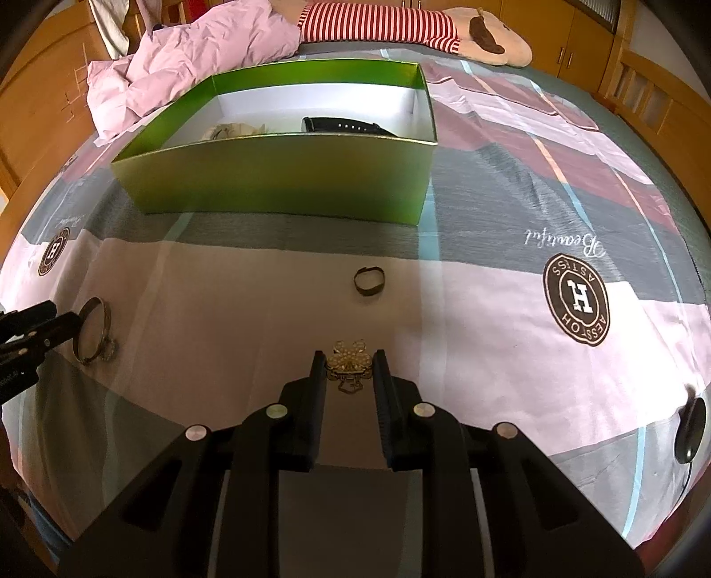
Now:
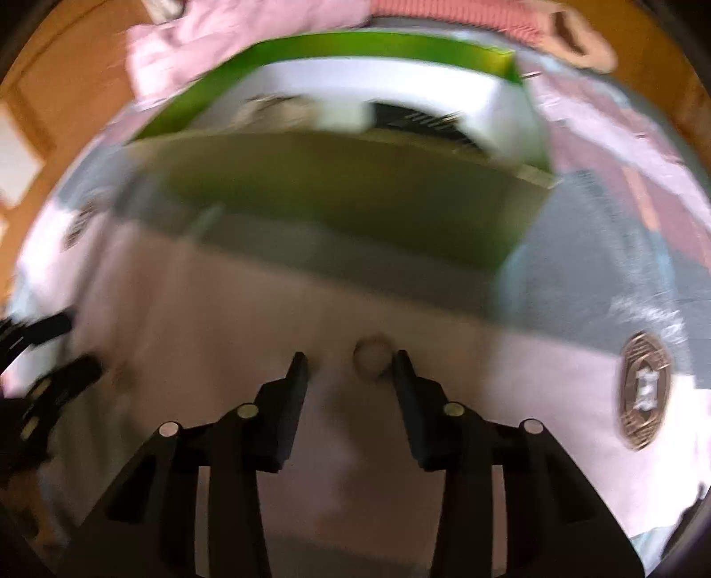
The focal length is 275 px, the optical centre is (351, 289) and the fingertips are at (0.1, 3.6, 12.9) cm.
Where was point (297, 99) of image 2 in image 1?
[245, 122]
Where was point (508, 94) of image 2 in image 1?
[415, 97]
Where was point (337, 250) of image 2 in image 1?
[291, 227]
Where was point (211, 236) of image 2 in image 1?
[185, 238]
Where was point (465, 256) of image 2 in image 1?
[388, 216]
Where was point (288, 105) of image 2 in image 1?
[239, 128]
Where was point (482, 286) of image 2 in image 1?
[405, 238]
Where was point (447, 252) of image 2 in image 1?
[373, 216]
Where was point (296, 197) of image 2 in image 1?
[256, 191]
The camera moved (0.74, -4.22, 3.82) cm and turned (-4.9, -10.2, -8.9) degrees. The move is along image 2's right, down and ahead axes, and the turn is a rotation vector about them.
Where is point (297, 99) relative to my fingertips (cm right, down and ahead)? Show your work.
In image 1: (245, 122)
Lens distortion: too large to triangulate
Depth by eye ≈ 19.9 cm
Right of the camera ≈ -4.9 cm
Down from the camera ≈ -17.0 cm
From the fingertips = (right, down, depth) − fingertips = (-4.9, -17.0, 19.9) − (0.1, 3.6, 12.9) = (-5.0, -20.6, 7.0) cm
Is that point where the fingertips would close? no
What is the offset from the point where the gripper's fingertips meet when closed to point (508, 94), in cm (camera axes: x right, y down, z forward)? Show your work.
In image 1: (415, 97)
Lens distortion: too large to triangulate
Depth by eye ≈ 16.0 cm
Right of the camera ≈ 13.4 cm
Down from the camera ≈ -16.6 cm
From the fingertips = (right, down, depth) − fingertips = (13.4, -16.6, 16.0) − (0.1, 3.6, 12.9) = (13.3, -20.2, 3.1) cm
Is that point where the fingertips would close? no
